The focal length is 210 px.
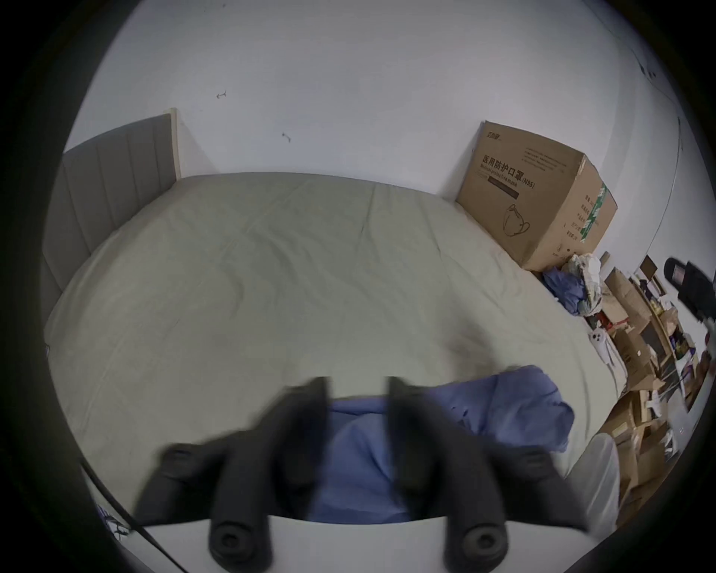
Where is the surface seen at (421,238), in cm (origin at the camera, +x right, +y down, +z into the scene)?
(18.1, -13.9, 57.7)

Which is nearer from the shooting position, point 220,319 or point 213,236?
point 220,319

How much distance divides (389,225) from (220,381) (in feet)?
1.804

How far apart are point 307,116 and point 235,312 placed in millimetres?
889

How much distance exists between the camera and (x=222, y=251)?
383 millimetres

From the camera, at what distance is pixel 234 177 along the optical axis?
0.743m

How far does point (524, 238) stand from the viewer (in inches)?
24.68

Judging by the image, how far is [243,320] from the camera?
0.286 meters

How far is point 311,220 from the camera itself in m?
0.533

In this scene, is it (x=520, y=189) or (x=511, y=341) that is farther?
(x=520, y=189)

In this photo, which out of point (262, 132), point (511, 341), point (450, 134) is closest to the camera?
point (511, 341)

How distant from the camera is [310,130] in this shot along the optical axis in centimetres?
75.9

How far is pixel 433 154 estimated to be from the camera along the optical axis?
2.907 ft

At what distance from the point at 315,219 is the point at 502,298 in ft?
1.736

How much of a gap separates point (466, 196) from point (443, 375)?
1026 mm

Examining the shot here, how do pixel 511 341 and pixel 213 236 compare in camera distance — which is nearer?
pixel 511 341

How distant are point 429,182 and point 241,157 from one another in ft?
3.148

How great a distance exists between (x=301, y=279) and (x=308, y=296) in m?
0.042

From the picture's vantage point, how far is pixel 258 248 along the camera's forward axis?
1.348 ft

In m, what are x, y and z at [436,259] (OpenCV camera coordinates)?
(0.198, -0.071, 0.512)

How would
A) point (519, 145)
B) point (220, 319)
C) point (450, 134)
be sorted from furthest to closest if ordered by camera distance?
point (450, 134)
point (519, 145)
point (220, 319)

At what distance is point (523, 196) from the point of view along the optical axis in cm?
60.7

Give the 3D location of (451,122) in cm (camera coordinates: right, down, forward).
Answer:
(45.6, -80.6, 76.1)
